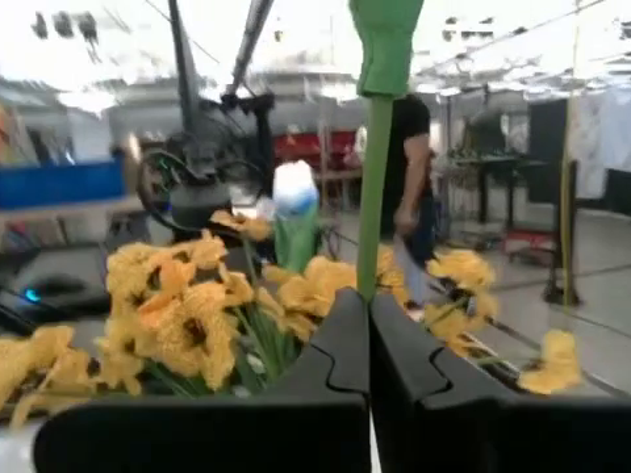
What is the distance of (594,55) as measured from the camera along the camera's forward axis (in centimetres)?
367.3

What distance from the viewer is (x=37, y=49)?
3241 millimetres

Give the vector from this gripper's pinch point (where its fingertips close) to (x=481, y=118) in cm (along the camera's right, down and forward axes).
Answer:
(166.8, -120.6, 412.7)

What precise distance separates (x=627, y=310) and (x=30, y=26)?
4.914 m

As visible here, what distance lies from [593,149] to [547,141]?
1.303 ft

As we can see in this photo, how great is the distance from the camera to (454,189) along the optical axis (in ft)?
14.618

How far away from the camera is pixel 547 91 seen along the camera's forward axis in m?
3.973

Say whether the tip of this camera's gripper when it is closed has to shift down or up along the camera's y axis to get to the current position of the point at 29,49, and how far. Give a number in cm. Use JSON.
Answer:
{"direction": "up", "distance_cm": 144.1}

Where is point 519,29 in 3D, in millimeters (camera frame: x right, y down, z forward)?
(1943, -1967, 3964)

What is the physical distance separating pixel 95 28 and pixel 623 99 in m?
4.435

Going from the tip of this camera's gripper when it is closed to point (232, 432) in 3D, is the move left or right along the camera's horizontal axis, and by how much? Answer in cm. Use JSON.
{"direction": "left", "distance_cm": 1.9}

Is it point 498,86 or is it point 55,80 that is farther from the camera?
point 498,86

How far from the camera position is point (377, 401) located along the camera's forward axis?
0.086m

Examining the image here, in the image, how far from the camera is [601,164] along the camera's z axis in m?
3.821

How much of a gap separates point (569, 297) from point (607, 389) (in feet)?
4.236

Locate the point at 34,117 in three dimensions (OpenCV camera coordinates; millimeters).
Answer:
(-2060, -873, 3122)

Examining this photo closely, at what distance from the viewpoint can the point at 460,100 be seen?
13.984 ft

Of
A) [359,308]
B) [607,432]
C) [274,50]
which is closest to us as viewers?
[607,432]

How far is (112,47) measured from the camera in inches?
131.68

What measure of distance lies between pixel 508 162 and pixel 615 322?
1911mm

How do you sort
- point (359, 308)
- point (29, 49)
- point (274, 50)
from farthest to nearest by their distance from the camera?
point (274, 50) → point (29, 49) → point (359, 308)

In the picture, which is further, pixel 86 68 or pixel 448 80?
pixel 448 80

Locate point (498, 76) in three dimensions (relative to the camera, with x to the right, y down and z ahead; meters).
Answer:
(1.808, -1.573, 4.123)

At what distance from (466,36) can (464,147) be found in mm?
1080

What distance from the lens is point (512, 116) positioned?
4144 millimetres

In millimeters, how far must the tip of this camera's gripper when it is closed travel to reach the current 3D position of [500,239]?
4696

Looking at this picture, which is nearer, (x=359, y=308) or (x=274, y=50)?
(x=359, y=308)
